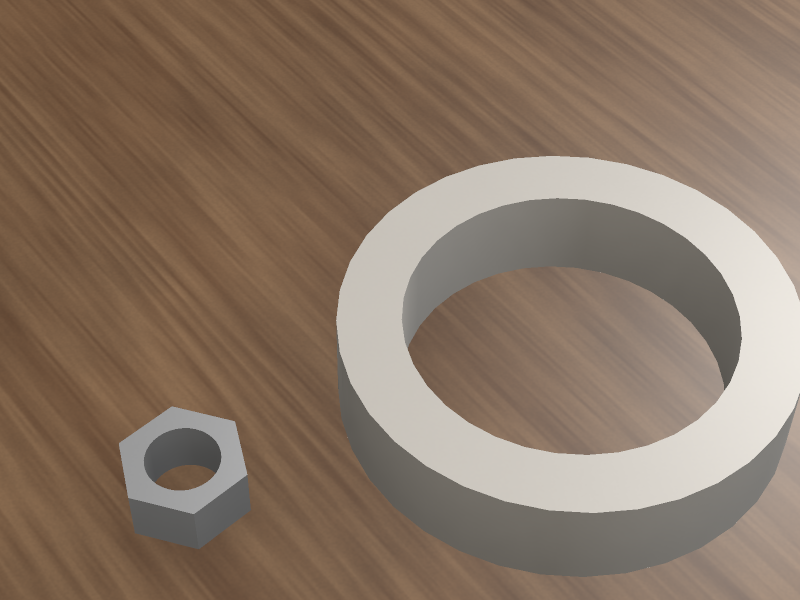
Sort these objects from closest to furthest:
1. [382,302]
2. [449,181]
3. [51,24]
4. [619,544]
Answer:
[619,544] < [382,302] < [449,181] < [51,24]

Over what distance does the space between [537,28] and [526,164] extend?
8.5 centimetres

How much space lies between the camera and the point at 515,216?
40.9cm

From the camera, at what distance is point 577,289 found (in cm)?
42.0

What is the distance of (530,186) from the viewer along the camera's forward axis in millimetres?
409

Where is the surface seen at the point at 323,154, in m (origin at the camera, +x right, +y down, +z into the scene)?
(-0.020, -0.039, 0.451)

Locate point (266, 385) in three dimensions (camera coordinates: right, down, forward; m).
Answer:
(-0.031, 0.020, 0.399)

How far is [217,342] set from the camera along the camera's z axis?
0.407m

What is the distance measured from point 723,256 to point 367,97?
0.119 metres

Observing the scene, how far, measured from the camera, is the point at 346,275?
0.390m

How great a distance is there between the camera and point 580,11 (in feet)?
1.613

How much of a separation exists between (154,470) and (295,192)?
3.77 inches

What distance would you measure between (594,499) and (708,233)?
8.3 cm

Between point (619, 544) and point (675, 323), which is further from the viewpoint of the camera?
point (675, 323)

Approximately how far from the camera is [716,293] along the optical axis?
396 millimetres

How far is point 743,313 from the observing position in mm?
383

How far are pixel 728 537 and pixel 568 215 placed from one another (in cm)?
8.8

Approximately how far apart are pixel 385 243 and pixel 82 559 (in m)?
0.099

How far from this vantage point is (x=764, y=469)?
36.8cm

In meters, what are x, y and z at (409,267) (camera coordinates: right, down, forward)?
(0.002, -0.007, 0.391)

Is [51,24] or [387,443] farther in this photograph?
[51,24]

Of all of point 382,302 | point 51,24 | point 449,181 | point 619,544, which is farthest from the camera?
point 51,24

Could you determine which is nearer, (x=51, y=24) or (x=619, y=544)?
(x=619, y=544)
